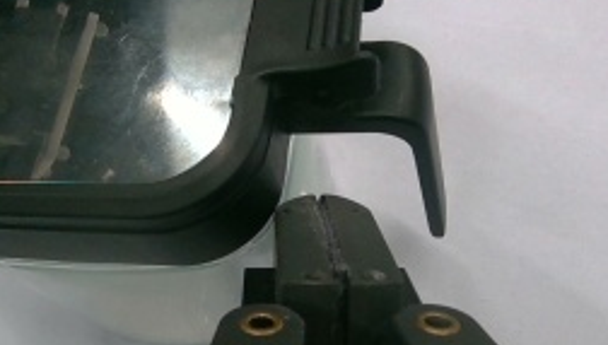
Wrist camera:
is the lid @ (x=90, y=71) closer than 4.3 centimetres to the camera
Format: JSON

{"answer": false}

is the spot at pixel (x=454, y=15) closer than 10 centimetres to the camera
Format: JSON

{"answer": false}

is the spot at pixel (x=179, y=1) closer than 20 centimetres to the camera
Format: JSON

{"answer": true}

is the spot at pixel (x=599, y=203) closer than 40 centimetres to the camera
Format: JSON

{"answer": true}

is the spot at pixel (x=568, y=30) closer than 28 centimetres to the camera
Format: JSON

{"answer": true}

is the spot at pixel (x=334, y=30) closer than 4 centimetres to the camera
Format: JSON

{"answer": false}

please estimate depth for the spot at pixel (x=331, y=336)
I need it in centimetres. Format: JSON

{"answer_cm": 7.2}

